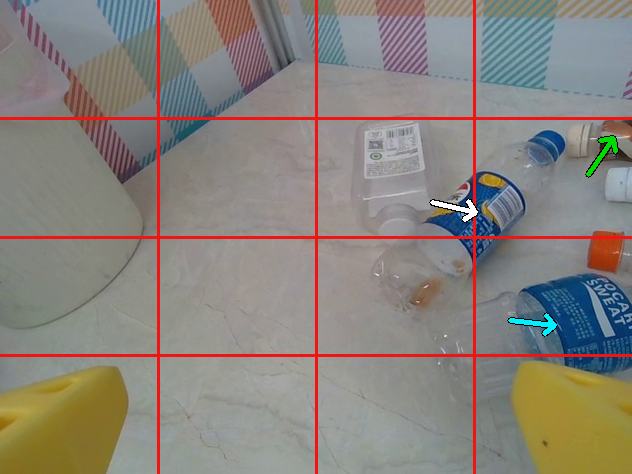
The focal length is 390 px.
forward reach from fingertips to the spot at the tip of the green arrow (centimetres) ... 29.9
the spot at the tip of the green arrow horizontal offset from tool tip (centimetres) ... 28.0 to the right
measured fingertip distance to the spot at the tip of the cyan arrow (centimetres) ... 20.1
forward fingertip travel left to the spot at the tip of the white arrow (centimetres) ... 22.2
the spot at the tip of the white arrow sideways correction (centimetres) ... 13.0 to the right
